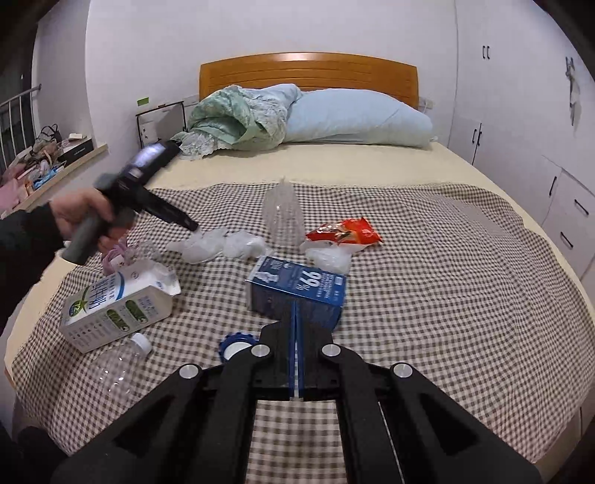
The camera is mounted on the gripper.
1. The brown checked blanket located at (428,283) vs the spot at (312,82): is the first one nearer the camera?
yep
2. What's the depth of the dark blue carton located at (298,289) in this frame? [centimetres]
around 29.1 centimetres
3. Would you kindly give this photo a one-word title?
Bedroom
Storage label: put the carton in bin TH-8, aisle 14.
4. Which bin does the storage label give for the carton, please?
Bin TH-8
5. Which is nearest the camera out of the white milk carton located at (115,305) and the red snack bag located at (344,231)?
the white milk carton
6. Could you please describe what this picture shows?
A hand holds a dark handheld device over a bed with a checked cover, where cartons, clear bottles, a red packet and crumpled plastic are scattered in front of a black gripper.
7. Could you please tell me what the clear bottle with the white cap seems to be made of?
It seems to be made of clear plastic.
